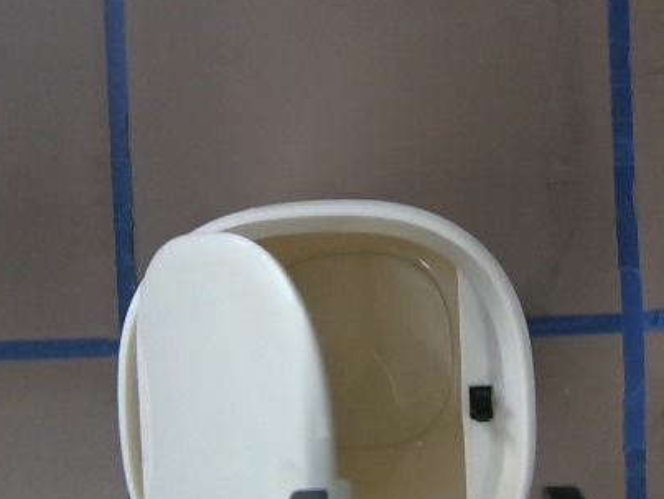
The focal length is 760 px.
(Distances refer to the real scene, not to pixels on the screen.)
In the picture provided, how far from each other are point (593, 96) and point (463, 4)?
0.075 metres

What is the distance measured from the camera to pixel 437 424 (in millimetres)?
357

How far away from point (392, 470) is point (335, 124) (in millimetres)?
167

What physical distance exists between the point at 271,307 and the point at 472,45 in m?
0.205

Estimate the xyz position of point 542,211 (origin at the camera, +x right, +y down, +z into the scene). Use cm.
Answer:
(10.0, -1.8, 35.7)

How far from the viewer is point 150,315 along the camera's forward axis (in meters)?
0.245

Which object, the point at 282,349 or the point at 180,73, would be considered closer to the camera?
the point at 282,349

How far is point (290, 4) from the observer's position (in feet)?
1.199

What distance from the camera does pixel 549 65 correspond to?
1.161 ft

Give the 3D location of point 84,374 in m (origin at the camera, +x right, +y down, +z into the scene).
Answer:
(-0.121, 0.062, 0.383)

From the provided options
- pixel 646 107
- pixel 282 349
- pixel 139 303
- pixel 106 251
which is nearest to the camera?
pixel 282 349

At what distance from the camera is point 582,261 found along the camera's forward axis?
356 millimetres

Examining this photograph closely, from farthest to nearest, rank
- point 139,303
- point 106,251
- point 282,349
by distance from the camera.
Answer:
point 106,251, point 139,303, point 282,349

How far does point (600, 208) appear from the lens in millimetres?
354

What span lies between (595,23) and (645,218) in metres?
0.095

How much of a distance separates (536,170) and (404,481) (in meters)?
0.161

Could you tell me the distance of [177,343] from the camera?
236 mm

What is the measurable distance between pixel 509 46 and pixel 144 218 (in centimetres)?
19.4

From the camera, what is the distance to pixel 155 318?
243 mm

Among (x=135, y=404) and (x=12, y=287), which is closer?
(x=135, y=404)

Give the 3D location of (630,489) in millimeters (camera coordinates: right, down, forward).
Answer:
(143, 116, 357)

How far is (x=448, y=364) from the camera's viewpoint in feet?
1.166

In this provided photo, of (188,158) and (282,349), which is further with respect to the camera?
(188,158)
